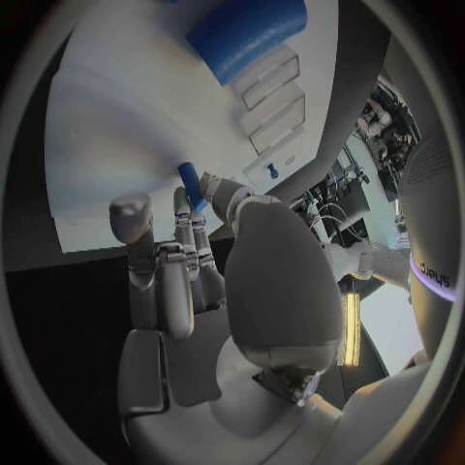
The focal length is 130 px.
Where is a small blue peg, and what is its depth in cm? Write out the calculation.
Location: (190, 185)
Endpoints: (184, 163), (200, 209)
Span in pixels = √((200 − 184)² + (209 − 163)²) = 49 px
Actual span ≈ 4.1 cm
Distance from the camera = focal length × actual span ÷ span in pixels = 130 × 4.1 ÷ 49 = 10.9 cm
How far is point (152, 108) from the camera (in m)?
0.065
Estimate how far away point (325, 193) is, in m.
0.709
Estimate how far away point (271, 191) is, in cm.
34.1
